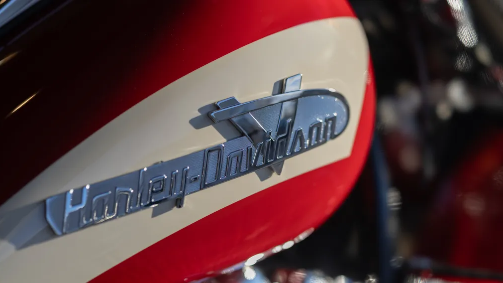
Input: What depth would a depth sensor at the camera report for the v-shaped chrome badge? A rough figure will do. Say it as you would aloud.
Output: fifty-six centimetres
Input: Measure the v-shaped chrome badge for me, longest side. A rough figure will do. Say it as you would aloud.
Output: twenty-two centimetres
